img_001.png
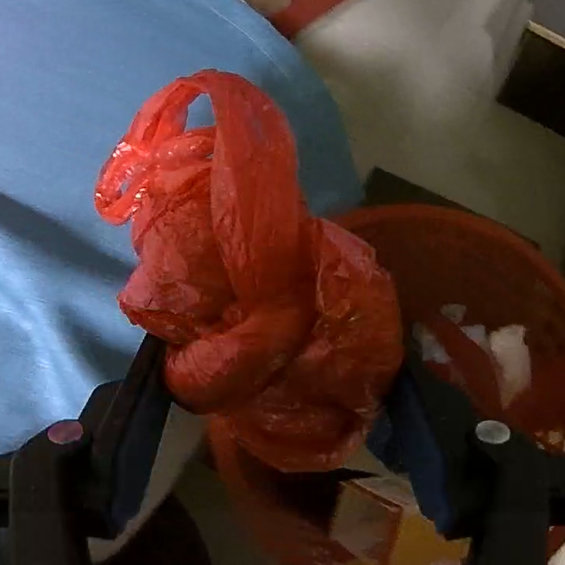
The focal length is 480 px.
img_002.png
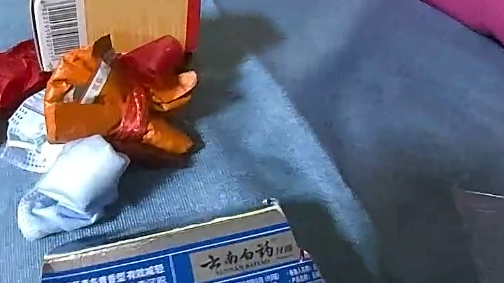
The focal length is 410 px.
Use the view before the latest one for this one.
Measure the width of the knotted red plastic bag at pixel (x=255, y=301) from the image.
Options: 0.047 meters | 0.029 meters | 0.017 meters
0.047 meters
